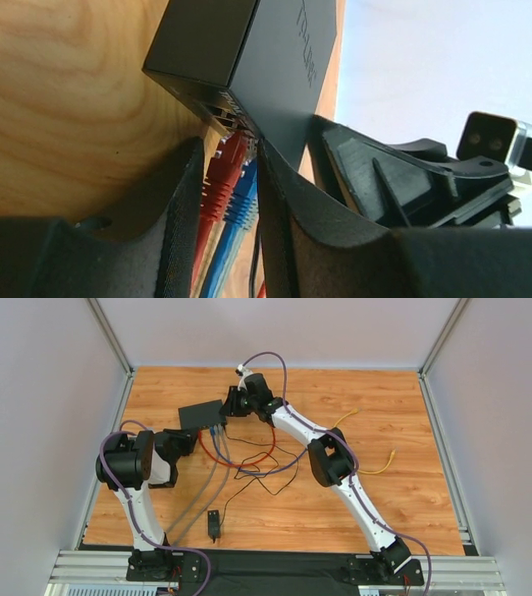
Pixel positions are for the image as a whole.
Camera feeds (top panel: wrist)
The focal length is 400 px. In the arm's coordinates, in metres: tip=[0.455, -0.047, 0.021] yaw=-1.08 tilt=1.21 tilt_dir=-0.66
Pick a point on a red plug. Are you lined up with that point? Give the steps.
Red plug: at (221, 177)
Where the gripper would land if lowered vertically: (228, 150)
Offset right in the image ≈ -0.006 m
Offset up in the image ≈ -0.008 m
Image right, in the arm's axes = (cos(yaw), sin(yaw)) = (cos(-1.08), sin(-1.08)) = (0.471, -0.882)
Image up, in the arm's axes = (-sin(yaw), cos(yaw)) = (0.882, 0.471)
Move = offset right · image right + offset up · image up = -0.006 · (0.471, -0.882) + (-0.008) · (0.882, 0.471) = (-0.010, 0.002) m
Target = tip + move = (0.455, -0.047) + (-0.010, 0.002) = (0.445, -0.045) m
Distance to move = √((-0.010)² + 0.002²) = 0.010 m
Lined up (within 0.02 m)? 0.010 < 0.02, so yes
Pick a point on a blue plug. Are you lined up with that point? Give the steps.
Blue plug: at (244, 201)
Where the gripper would land if lowered vertically: (228, 150)
Offset right in the image ≈ 0.019 m
Offset up in the image ≈ -0.041 m
Image right, in the arm's axes = (cos(yaw), sin(yaw)) = (cos(-1.08), sin(-1.08)) = (0.471, -0.882)
Image up, in the arm's axes = (-sin(yaw), cos(yaw)) = (0.882, 0.471)
Move = offset right · image right + offset up · image up = 0.019 · (0.471, -0.882) + (-0.041) · (0.882, 0.471) = (-0.027, -0.036) m
Target = tip + move = (0.455, -0.047) + (-0.027, -0.036) = (0.428, -0.083) m
Distance to move = √((-0.027)² + (-0.036)²) = 0.045 m
Lined up (within 0.02 m)? 0.045 ≥ 0.02, so no
